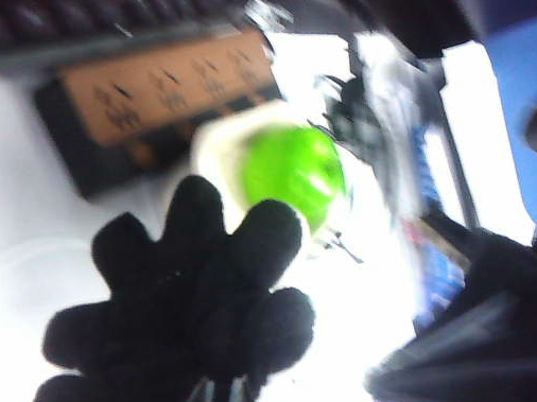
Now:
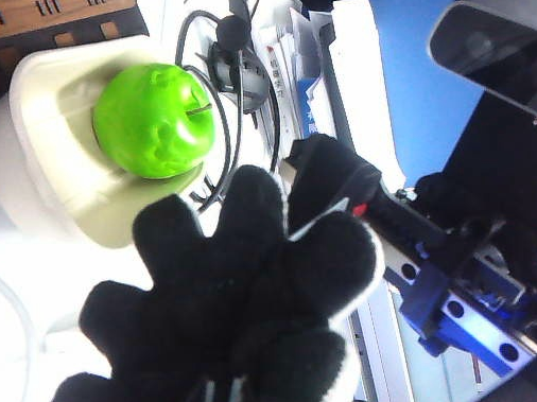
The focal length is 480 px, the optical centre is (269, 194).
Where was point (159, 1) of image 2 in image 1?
[290, 67]
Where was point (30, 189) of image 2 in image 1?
hidden
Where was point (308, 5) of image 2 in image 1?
[419, 56]
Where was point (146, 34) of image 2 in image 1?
[280, 98]
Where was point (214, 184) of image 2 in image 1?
[340, 230]
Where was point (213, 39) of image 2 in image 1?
[337, 99]
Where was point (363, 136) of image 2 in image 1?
[484, 180]
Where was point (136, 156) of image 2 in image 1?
hidden
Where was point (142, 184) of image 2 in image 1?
hidden
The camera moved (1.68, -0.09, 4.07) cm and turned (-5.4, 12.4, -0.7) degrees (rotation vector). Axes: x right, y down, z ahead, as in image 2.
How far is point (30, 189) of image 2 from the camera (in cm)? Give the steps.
Same point in image 1: hidden, so can't triangulate
Depth: about 23.1 cm
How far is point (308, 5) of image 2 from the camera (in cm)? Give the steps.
Same point in image 1: (419, 56)
Lens distortion: small
With the camera's turn undone = (419, 56) rotated by (5.4, -12.4, 0.7) degrees = (315, 14)
Shift in y = 14 - 5 = 9 px, too small to triangulate
Depth: about 77.0 cm
